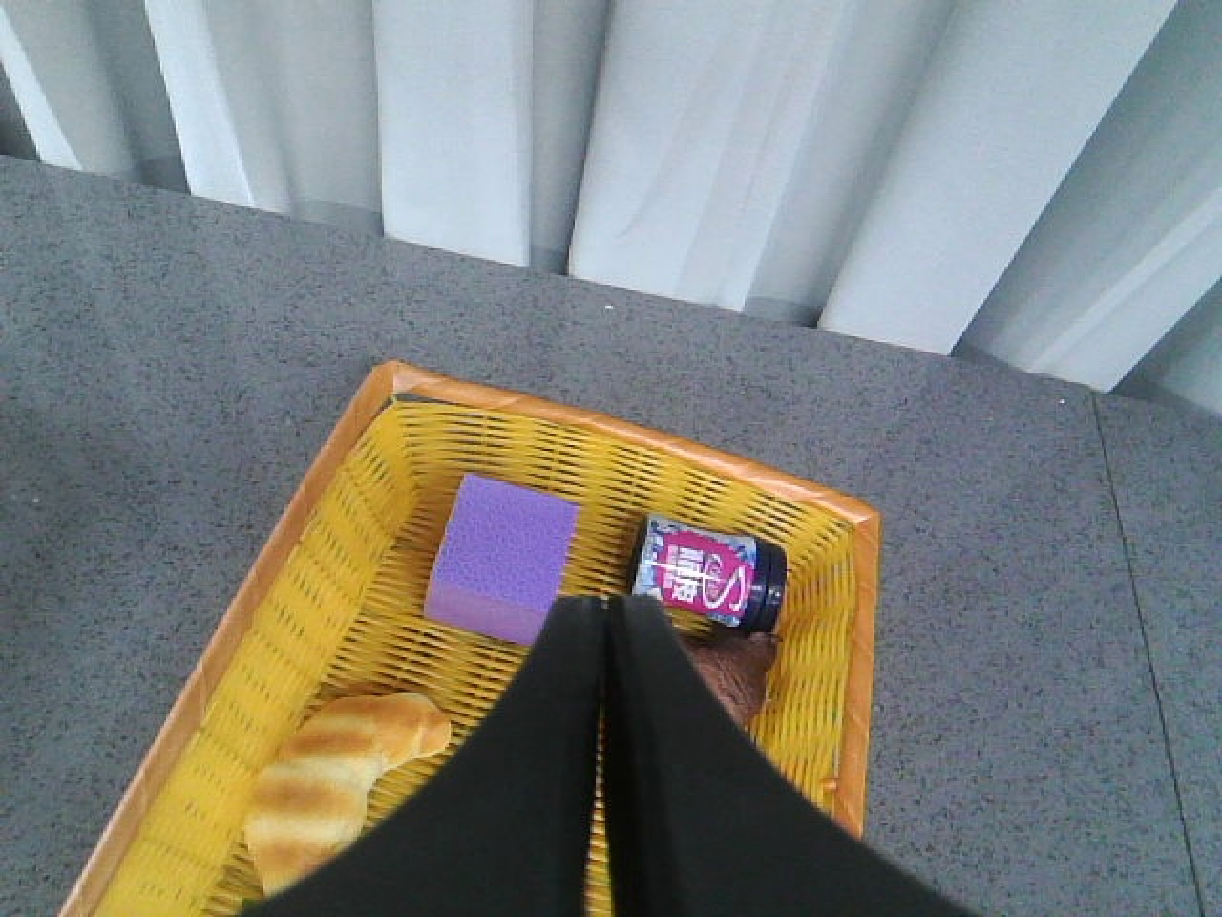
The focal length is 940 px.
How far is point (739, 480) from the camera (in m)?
0.51
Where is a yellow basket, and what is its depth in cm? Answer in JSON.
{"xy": [325, 621], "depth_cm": 46.0}
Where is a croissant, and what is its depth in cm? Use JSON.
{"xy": [312, 793], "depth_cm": 39.7}
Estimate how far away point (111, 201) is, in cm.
62.2
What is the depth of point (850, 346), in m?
0.66
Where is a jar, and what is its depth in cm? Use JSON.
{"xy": [722, 577], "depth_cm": 48.6}
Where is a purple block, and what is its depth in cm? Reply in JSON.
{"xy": [503, 554], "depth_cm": 45.1}
